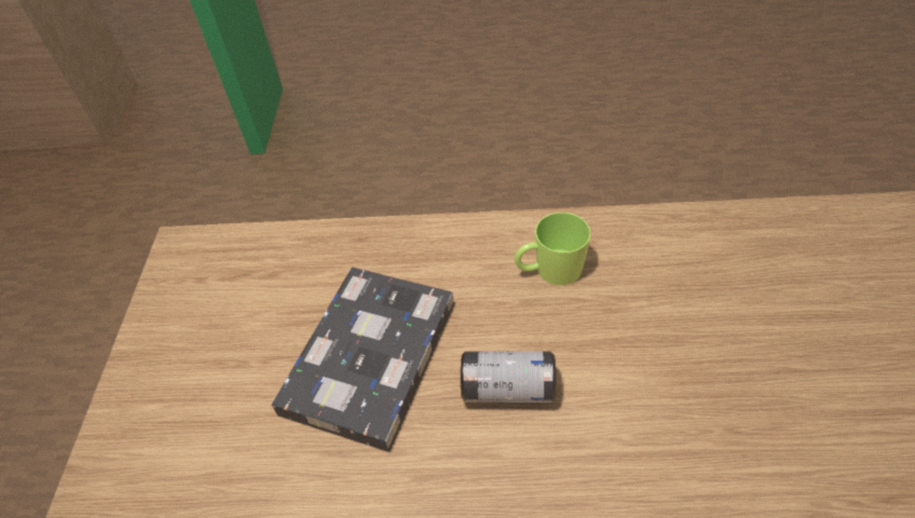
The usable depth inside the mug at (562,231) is 7.8 cm.
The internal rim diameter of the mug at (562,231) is 7.7 cm.
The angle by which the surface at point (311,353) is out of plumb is 90°.
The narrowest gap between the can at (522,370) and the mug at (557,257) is 14.2 cm.
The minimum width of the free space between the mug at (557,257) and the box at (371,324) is 10.3 cm.
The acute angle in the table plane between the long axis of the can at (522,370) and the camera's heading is 83°.
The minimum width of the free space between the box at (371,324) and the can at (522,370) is 5.1 cm.
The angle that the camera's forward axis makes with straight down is 40°.
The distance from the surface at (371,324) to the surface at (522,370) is 23.2 cm.
